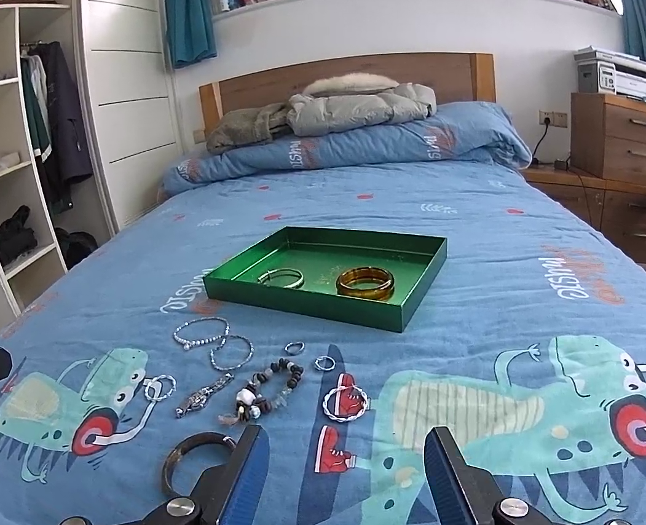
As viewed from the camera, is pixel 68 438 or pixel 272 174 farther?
pixel 272 174

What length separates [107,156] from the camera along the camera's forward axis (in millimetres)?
1542

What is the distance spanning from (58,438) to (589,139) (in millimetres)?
2178

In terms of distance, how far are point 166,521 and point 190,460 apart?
264 millimetres

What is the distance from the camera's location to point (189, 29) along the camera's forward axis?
1791 millimetres

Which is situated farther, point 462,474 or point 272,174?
point 272,174

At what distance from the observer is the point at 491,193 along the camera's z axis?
3.157 feet

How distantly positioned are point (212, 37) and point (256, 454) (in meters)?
2.27

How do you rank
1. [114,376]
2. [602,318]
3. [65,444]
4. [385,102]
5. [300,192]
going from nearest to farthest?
[65,444], [602,318], [114,376], [300,192], [385,102]

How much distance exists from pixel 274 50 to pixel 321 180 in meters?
1.11

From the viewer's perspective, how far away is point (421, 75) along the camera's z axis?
1.73 m

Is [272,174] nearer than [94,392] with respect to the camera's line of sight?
No

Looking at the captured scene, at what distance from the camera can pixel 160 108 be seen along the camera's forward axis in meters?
1.95

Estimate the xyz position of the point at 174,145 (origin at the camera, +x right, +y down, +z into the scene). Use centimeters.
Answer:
(-88.9, -73.8, 210.8)

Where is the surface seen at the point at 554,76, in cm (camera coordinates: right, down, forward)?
(120.4, -108.5, 160.6)

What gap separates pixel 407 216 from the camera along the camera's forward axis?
79.9 centimetres

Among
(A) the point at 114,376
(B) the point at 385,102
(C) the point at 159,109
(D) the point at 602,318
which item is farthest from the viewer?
(C) the point at 159,109

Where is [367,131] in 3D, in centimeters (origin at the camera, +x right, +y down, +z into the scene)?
(17.3, -53.9, 147.5)

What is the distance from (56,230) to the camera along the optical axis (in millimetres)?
1442

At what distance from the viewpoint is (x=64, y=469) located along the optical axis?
28.2cm

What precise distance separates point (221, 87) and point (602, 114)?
1.95 meters

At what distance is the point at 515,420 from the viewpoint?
263 millimetres

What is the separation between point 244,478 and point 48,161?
1.75 meters
